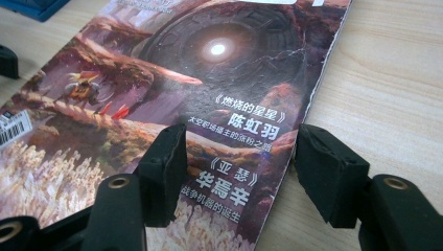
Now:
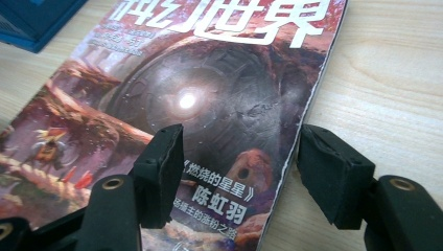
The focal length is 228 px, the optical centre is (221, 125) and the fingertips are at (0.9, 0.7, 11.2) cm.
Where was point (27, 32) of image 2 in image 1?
[35, 1]
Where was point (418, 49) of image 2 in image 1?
[400, 40]
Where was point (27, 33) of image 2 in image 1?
[35, 2]
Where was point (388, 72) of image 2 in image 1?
[372, 58]
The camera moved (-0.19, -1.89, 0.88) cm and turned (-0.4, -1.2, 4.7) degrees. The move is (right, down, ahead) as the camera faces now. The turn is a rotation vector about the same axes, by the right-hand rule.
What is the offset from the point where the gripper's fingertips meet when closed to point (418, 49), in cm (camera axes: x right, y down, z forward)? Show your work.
In image 1: (400, 40)
Lens distortion: small
With the camera's turn undone = (400, 40) rotated by (0.4, 1.2, -4.7) degrees = (401, 22)
Shift in y = 22 - 49 = -27 px
Pixels from centre = 22 - 125 = -103 px
Depth = (focal length * move down - pixels from centre * move ahead) / shift = (228 * (-1.89) - (-103) * 0.88) / (-27) = (-430.92 - (-90.64)) / (-27) = -340.28 / (-27) = 12.6 cm
Right of the camera = (x - centre x) * depth / focal length = (418 - 221) * 12.6 / 228 = 10.9 cm
Down from the camera = (y - centre y) * depth / focal length = (49 - 125) * 12.6 / 228 = -4.2 cm
From the fingertips = (right, down, depth) - fingertips = (10.9, -4.2, 12.6) - (0.9, 0.7, 11.2) = (10.0, -4.9, 1.4) cm
Between the fingers? no
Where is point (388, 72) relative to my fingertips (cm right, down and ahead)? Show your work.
In image 1: (372, 58)
Lens distortion: small
With the camera's turn undone = (372, 58) rotated by (0.4, 1.2, -4.7) degrees = (373, 43)
Shift in y = 43 - 72 = -29 px
Pixels from centre = 43 - 125 = -82 px
Depth = (focal length * move down - pixels from centre * move ahead) / shift = (228 * (-1.89) - (-82) * 0.88) / (-29) = (-430.92 - (-72.16)) / (-29) = -358.76 / (-29) = 12.4 cm
Right of the camera = (x - centre x) * depth / focal length = (388 - 221) * 12.4 / 228 = 9.1 cm
Down from the camera = (y - centre y) * depth / focal length = (72 - 125) * 12.4 / 228 = -2.9 cm
From the fingertips = (right, down, depth) - fingertips = (9.1, -2.9, 12.4) - (0.9, 0.7, 11.2) = (8.2, -3.6, 1.2) cm
Between the fingers? no
